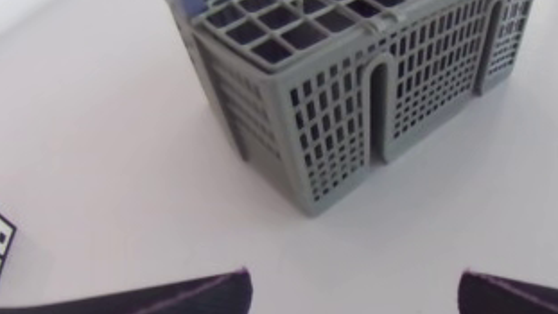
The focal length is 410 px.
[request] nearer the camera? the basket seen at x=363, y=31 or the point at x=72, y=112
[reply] basket seen at x=363, y=31
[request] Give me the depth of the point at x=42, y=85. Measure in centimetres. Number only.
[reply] 40.8
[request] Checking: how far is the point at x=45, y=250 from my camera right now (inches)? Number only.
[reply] 10.7
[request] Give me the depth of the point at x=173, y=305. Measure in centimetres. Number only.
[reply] 7.2
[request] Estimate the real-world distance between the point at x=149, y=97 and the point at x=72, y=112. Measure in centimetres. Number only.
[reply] 9.0
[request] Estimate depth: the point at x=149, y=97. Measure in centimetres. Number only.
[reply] 34.6
